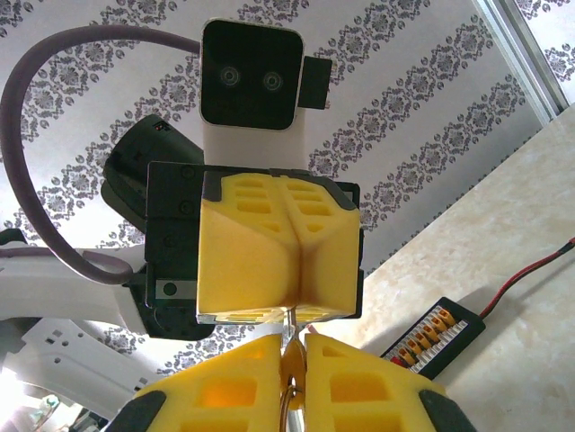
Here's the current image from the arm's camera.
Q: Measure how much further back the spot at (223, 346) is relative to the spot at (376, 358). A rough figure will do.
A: 66 cm
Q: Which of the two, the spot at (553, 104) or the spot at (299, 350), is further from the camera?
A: the spot at (553, 104)
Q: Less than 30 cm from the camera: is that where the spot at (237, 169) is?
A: yes
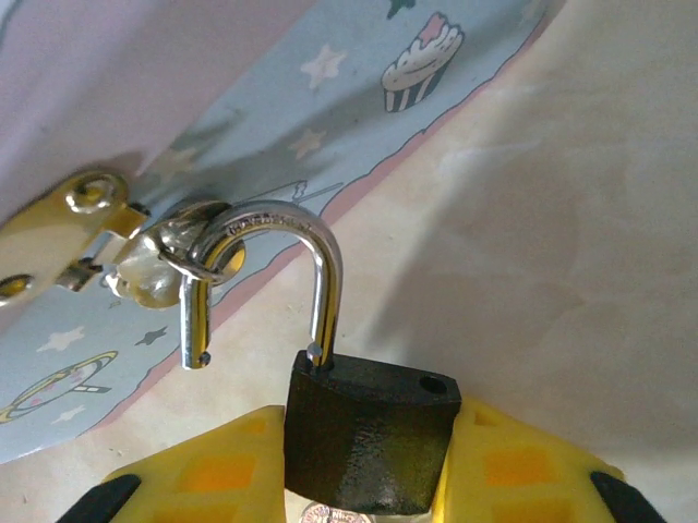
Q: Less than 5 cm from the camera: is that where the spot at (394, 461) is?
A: no
